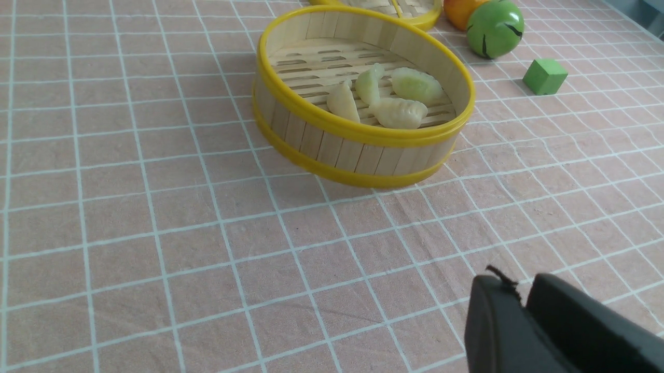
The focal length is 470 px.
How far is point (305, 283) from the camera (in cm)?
35.8
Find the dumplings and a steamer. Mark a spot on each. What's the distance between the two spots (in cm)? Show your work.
Dumplings: at (398, 113), depth ≈ 44.2 cm
Steamer: at (353, 150), depth ≈ 40.1 cm
Offset across the image ≈ 5.9 cm
Depth offset = 44.2 − 40.1 = 4.1 cm
Straight-line distance = √(offset across the image² + depth offset²) = √(5.9² + 4.1²) = 7.2 cm
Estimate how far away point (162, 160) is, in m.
0.41
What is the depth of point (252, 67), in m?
0.54
